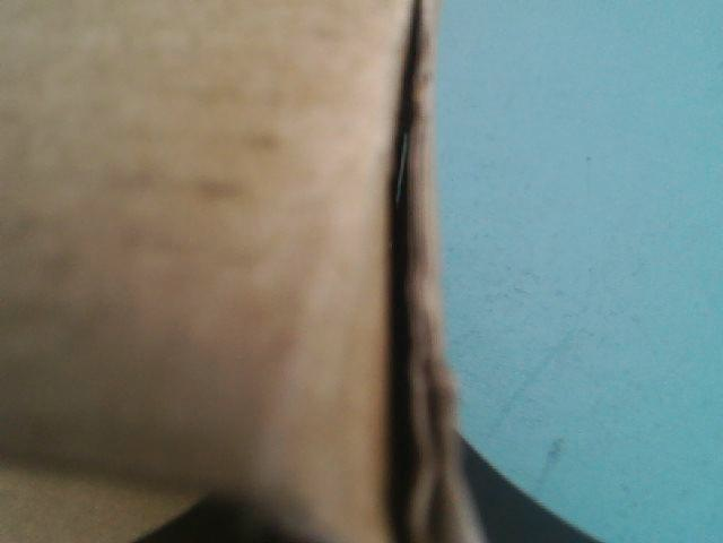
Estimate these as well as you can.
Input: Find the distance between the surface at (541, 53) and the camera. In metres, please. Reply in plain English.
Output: Seen from the camera, the surface at (541, 53) lies at a depth of 0.281 m.
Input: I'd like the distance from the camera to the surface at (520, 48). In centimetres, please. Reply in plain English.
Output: The z-distance from the camera to the surface at (520, 48) is 28.0 cm.
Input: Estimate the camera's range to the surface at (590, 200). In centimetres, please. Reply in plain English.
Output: The camera sees the surface at (590, 200) at a depth of 27.9 cm.
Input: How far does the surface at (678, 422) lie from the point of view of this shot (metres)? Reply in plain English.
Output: The z-distance from the camera to the surface at (678, 422) is 0.275 m.
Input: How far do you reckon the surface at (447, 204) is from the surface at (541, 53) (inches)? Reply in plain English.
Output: Straight-line distance, the surface at (447, 204) to the surface at (541, 53): 3.5 in.
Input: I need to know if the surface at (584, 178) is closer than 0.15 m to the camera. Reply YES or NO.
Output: NO
